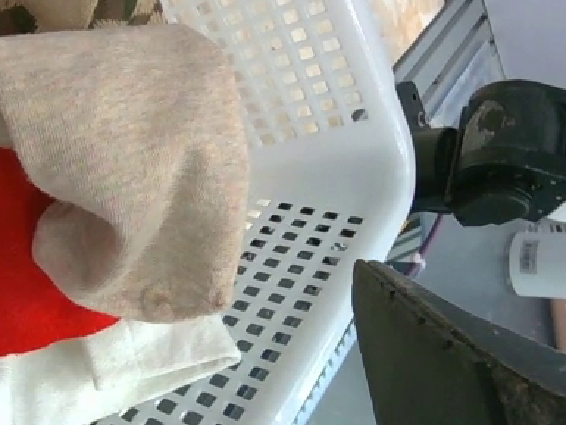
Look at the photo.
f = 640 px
(1) which of the point at 138,247 and the point at 469,369 does the camera see from farther away
Solution: The point at 138,247 is deeper.
(2) Less than 50 millimetres between the lens and the point at 424,419? Write 1 for yes and 0 for no.
Solution: 0
(3) In terms of distance to the camera, which is greater: the point at 133,197 or the point at 368,255?
Solution: The point at 368,255 lies farther out.
